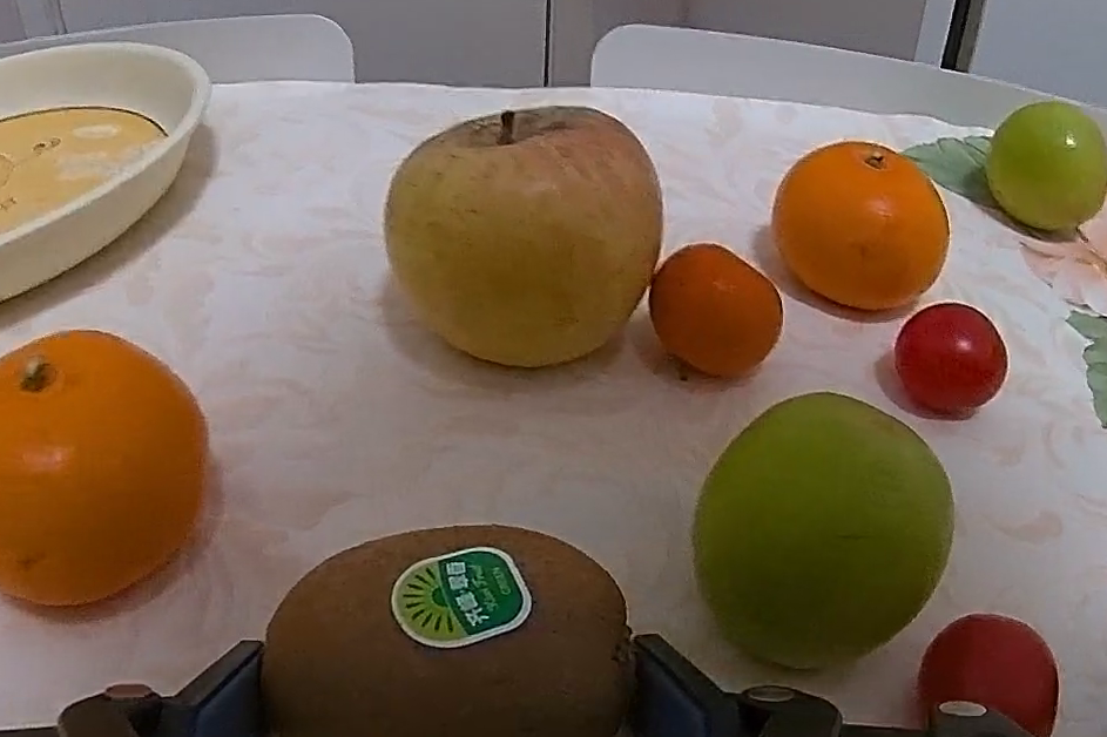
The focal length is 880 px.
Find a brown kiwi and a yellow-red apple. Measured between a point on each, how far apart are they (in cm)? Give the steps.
Brown kiwi: pixel (447, 662), depth ≈ 12.2 cm
Yellow-red apple: pixel (524, 234), depth ≈ 19.0 cm
Offset in the image plane ≈ 8.1 cm
Depth offset = 19.0 - 12.2 = 6.8 cm
Straight-line distance = √(offset in the image plane² + depth offset²) = √(8.1² + 6.8²) = 10.6 cm
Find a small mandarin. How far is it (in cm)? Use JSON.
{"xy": [717, 310], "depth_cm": 20.9}
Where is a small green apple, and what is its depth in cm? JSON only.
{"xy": [1048, 166], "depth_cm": 26.7}
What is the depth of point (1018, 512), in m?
0.19
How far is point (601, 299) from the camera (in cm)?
20.1
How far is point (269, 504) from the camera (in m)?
0.20
